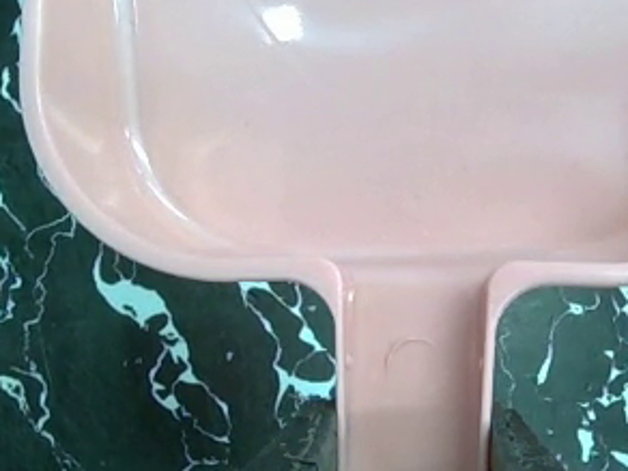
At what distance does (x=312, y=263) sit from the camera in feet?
0.462

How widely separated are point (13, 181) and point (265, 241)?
21.1 centimetres

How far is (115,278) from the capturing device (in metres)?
0.351

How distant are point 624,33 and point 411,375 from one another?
86 mm

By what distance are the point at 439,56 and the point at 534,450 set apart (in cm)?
9.2

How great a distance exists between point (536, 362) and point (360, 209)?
8.46 inches

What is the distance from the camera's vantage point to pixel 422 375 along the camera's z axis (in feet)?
0.456

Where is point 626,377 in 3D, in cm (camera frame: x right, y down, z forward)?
(14.2, 6.4, 36.5)

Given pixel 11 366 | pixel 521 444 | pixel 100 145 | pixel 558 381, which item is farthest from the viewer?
pixel 558 381

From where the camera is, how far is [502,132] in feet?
0.567

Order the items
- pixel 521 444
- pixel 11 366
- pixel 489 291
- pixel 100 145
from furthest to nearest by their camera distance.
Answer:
pixel 11 366
pixel 100 145
pixel 489 291
pixel 521 444

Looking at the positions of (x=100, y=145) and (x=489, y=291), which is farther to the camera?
(x=100, y=145)

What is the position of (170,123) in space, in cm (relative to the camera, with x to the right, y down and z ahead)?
(-2.8, -2.2, 18.1)

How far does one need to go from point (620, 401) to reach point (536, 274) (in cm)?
25.8

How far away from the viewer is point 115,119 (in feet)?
0.575

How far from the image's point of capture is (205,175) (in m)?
0.179

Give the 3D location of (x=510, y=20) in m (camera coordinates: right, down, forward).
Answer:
(0.041, -0.044, 0.174)

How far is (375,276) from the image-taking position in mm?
143

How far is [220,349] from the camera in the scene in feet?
1.144

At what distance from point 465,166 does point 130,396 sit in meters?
0.211

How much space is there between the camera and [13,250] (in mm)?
350

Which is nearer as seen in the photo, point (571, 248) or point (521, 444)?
point (521, 444)

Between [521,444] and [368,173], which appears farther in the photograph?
[368,173]
